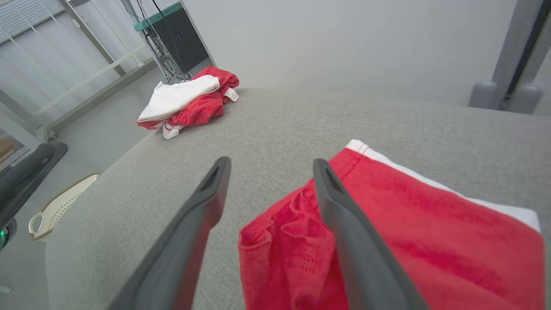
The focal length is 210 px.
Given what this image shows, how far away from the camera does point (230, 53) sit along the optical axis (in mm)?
881

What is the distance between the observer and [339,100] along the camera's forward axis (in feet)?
1.14

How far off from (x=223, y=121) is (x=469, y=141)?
0.35 meters

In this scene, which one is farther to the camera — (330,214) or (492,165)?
(492,165)

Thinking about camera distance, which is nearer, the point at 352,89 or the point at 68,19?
the point at 352,89

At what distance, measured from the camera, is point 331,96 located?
14.42 inches

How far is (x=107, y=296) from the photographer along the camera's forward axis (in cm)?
22.3

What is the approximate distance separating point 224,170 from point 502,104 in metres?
0.61

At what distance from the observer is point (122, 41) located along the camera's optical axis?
8.078 feet

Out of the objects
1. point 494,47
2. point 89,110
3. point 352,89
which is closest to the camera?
point 494,47

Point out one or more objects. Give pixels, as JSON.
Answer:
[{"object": "garment", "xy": [409, 240]}]

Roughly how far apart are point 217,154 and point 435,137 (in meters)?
0.28

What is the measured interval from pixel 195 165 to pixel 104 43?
120.51 inches

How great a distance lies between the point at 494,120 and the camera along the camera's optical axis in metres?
0.22

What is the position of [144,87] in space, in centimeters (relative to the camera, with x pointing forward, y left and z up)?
(239.0, 150.1, 75.3)

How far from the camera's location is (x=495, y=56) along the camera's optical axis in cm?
37.9

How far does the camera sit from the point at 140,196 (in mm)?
317

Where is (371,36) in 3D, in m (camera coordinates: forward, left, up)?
(0.497, -0.233, 0.280)
